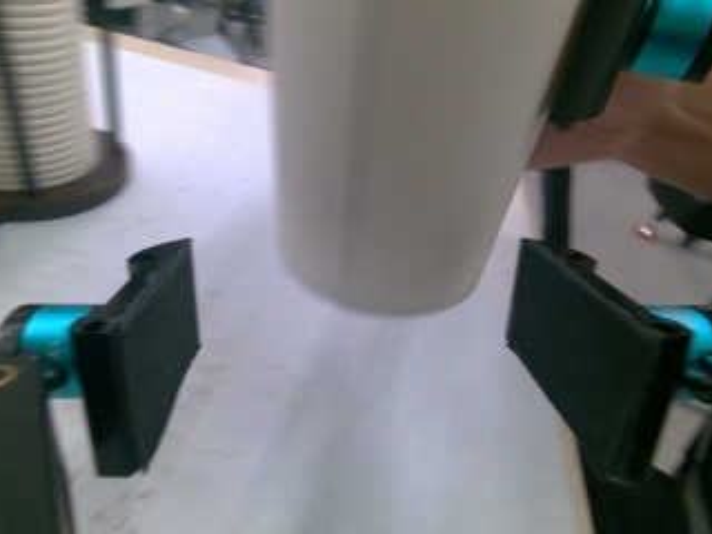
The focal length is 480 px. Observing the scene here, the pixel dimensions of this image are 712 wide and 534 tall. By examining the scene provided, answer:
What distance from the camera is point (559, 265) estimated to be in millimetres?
97

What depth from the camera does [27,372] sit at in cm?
6.6

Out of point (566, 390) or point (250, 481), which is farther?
point (250, 481)

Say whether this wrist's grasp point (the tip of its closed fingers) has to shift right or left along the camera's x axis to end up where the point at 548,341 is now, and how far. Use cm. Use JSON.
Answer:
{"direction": "right", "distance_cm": 3.9}

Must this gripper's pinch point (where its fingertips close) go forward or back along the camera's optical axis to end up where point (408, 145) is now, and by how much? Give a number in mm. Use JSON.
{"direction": "back", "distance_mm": 25}

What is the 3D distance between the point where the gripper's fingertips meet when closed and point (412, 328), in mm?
133

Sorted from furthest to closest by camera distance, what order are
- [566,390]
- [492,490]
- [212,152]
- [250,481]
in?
[212,152] > [492,490] > [250,481] > [566,390]

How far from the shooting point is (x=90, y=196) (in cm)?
25.4

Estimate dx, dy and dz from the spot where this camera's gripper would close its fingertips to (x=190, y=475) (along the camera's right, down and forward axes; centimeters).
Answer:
(-5.5, 6.3, 4.4)

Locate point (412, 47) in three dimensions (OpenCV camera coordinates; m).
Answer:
(0.009, -0.035, 0.078)

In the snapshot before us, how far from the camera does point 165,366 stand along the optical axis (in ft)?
0.288

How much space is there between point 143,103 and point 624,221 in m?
2.085

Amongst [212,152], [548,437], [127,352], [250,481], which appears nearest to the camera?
[127,352]

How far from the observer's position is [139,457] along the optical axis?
0.077m

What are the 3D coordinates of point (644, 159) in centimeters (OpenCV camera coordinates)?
(16.0, -6.0, 28.4)

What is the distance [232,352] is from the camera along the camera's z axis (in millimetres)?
203

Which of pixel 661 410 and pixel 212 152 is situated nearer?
pixel 661 410

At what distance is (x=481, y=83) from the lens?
8.3 cm

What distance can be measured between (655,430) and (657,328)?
0.017m

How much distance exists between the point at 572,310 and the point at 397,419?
12.0cm

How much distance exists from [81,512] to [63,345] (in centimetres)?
9.5

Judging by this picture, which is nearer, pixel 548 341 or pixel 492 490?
pixel 548 341

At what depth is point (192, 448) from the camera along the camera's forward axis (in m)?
0.165

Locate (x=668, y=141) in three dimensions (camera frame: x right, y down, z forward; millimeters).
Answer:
(164, -67, 270)

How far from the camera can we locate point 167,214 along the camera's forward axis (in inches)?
10.69

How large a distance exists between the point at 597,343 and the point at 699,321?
0.054 ft

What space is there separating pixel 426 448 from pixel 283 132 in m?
0.140
